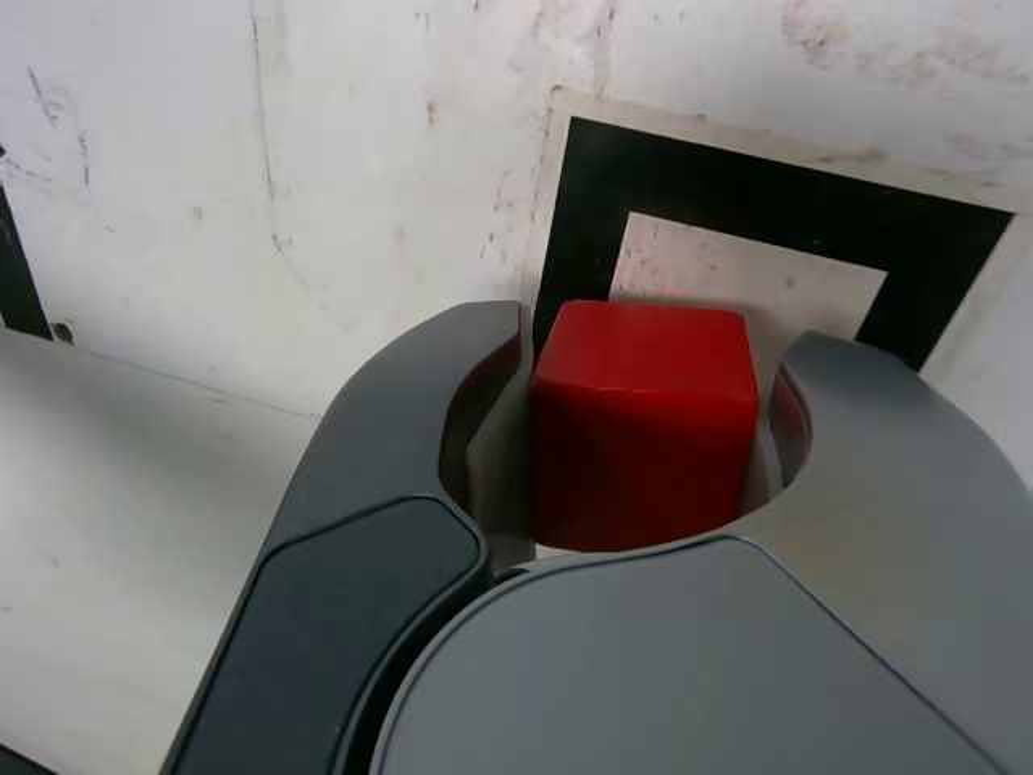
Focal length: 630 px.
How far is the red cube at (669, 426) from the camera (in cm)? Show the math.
Physical size ~ 3.8 cm
Edge pixels: (531, 426), (754, 426)
Size in pixels = 754 - 531 = 223 px
Depth = focal length * physical size / size in pixels = 630 * 3.8 / 223 = 10.7 cm
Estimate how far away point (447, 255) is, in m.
0.166
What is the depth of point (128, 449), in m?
0.243
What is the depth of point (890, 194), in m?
0.133
